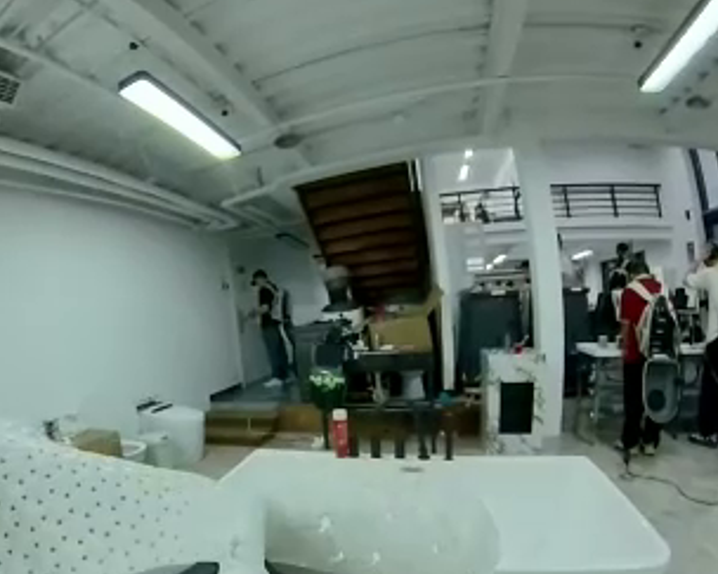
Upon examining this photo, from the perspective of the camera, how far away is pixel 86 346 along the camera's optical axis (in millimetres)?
2305

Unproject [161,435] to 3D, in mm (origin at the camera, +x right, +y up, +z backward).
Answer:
(-1459, -1091, -2248)

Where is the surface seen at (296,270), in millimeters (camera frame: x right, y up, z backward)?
(-866, 250, -5151)

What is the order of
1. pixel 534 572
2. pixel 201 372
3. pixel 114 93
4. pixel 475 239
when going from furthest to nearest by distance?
pixel 475 239, pixel 201 372, pixel 114 93, pixel 534 572

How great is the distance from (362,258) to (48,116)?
379.8cm

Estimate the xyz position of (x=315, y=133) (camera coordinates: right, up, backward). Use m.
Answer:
(-0.339, 1.405, -3.329)

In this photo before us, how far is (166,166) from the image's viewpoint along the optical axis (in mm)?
3185

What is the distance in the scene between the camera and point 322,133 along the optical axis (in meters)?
3.360

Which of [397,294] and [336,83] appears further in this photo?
[397,294]

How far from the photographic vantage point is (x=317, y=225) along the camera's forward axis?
4523 millimetres

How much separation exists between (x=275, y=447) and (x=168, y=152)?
2908mm

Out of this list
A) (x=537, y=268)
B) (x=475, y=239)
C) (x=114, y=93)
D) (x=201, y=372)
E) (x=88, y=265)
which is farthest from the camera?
(x=475, y=239)

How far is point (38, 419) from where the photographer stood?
172.3cm

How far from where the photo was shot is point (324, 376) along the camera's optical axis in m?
2.891

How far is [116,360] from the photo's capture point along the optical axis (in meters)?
2.600

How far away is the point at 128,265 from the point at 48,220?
0.903 metres

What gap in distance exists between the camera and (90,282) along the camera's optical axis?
2.491 meters

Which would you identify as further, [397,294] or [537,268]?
[397,294]

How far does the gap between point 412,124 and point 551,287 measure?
1.828 m

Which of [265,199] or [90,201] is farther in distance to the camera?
[265,199]

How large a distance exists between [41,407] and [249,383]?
3140 mm

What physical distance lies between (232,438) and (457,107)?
144.98 inches

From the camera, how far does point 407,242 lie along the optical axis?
4780 millimetres
